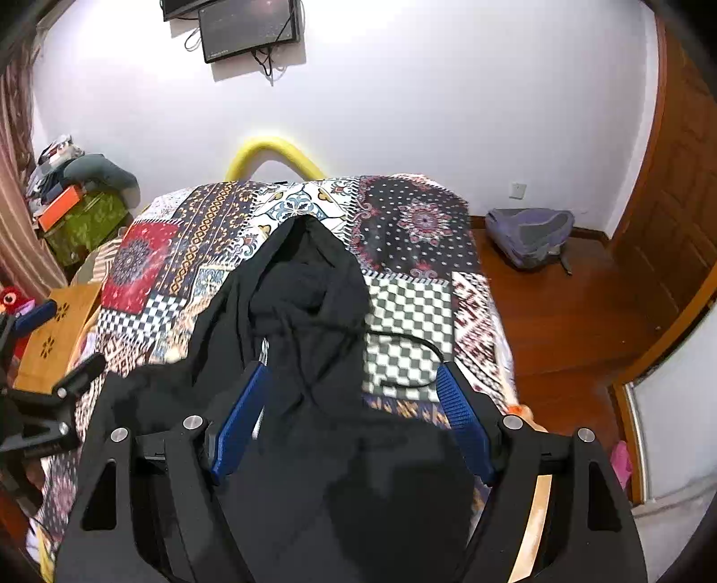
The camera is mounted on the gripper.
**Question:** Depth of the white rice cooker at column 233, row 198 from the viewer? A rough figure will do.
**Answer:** This image doesn't seem to have a white rice cooker in it.

